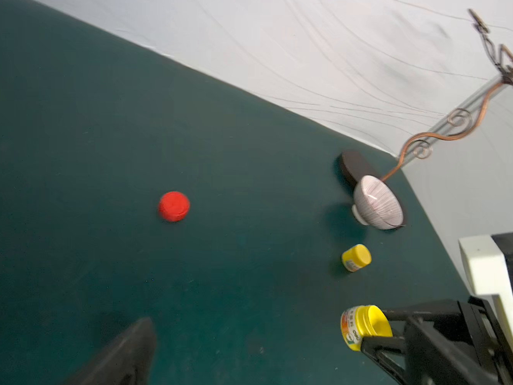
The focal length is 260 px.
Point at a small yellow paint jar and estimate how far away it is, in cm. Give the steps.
Pixel: (355, 258)
Edges: (344, 265), (368, 250)
Span in pixels = √((368 - 344)² + (265 - 250)²) = 28 px
True span ≈ 4.5 cm
Distance from the camera = focal length × true span / span in pixels = 260 × 4.5 / 28 = 41.8 cm
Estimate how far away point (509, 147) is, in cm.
66.3
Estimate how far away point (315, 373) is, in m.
0.30
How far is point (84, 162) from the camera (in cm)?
28.9
